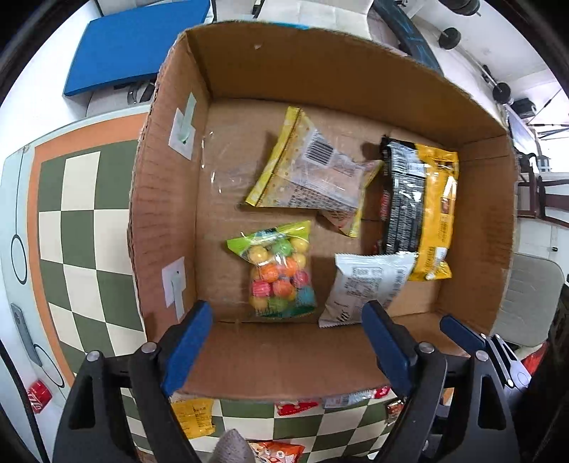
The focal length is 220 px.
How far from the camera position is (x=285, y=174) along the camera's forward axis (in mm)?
157

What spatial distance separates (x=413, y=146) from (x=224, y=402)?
1.282ft

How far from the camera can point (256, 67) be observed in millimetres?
128

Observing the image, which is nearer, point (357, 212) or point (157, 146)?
point (157, 146)

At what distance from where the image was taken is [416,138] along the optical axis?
206 mm

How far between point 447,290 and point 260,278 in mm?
244

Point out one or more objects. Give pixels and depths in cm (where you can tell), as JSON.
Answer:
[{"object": "brown cardboard box", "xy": [166, 199], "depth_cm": 12.8}, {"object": "clear yellow-edged cracker pack", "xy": [313, 171]}, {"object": "black-and-yellow bag", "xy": [423, 210], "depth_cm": 18.0}, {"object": "white snack packet", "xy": [366, 285], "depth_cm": 17.7}, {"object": "green-and-cream checkered table", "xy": [71, 228]}]

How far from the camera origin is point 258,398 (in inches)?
4.52

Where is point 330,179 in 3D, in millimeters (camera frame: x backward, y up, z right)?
(-157, 47, 34)

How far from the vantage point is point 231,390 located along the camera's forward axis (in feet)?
0.387

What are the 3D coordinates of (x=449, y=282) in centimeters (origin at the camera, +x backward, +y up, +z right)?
(-22.6, -5.3, 21.7)

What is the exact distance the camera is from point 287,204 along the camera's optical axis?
0.167 meters

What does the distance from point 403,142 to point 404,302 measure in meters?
0.185

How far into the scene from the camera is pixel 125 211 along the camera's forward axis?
18.6 cm

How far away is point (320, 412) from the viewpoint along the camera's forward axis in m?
0.253

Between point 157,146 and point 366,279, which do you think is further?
point 366,279

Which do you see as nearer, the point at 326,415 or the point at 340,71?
the point at 340,71

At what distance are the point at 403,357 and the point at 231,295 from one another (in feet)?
0.564
